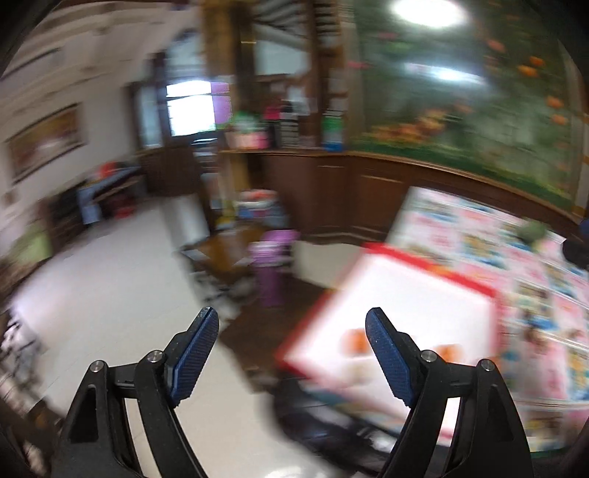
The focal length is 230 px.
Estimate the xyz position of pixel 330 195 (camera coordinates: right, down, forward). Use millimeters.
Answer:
(274, -390, 1606)

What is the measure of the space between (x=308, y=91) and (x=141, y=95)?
3654 millimetres

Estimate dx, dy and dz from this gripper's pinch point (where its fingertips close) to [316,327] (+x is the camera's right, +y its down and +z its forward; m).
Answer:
(0.030, 0.064, 0.143)

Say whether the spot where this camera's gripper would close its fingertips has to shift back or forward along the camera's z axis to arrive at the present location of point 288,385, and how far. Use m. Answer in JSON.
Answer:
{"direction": "forward", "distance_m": 0.084}

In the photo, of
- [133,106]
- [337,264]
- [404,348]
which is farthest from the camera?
[133,106]

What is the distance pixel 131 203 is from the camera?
311.7cm

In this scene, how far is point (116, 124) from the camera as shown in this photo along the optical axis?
9.831ft

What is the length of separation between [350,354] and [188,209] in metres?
2.991

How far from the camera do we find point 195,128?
3716mm

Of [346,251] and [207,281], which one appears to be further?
[346,251]

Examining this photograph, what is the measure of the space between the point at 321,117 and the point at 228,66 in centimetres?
101.3

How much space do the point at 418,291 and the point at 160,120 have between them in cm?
374.1

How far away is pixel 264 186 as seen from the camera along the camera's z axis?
2.203 m

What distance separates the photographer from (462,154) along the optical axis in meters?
1.044

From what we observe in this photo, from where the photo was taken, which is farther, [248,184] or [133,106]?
[133,106]

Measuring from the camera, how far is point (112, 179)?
240.6 centimetres

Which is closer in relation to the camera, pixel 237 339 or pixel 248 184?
pixel 237 339

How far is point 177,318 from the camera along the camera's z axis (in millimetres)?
1228

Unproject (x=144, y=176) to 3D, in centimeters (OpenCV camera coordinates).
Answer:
(-283.4, -138.5, 351.4)

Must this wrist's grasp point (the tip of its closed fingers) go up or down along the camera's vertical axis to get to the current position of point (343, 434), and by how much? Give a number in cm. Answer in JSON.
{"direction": "down", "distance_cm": 14.6}

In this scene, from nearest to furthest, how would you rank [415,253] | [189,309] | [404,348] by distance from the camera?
[404,348], [415,253], [189,309]

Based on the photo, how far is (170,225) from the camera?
7.865ft

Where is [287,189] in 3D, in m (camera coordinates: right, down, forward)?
(-0.039, -0.453, 1.703)

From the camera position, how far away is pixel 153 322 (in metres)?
1.187

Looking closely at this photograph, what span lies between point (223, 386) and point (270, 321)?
53.6 cm

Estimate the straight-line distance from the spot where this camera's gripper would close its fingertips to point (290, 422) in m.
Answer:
0.149

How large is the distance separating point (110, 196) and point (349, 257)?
3.662m
